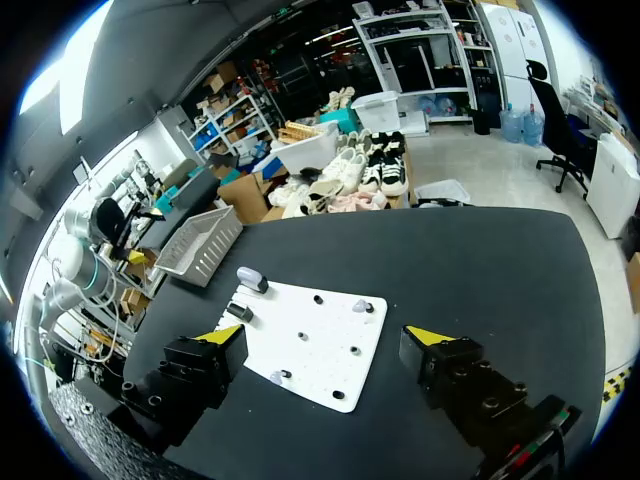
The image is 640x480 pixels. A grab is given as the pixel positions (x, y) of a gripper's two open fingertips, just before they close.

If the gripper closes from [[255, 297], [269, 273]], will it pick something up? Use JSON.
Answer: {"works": true}

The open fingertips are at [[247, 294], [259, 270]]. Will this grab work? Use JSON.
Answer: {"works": true}

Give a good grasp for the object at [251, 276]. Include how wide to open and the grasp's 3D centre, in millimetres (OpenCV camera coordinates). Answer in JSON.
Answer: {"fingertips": [[250, 293], [262, 272]], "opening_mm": 45, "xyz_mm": [-124, 58, 366]}

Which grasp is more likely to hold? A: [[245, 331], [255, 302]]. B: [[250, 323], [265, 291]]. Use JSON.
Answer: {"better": "A", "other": "blocked"}

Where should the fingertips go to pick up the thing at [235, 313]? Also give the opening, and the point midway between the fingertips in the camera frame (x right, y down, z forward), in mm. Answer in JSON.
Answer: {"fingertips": [[238, 325], [247, 305]], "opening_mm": 43, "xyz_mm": [-146, 115, 347]}

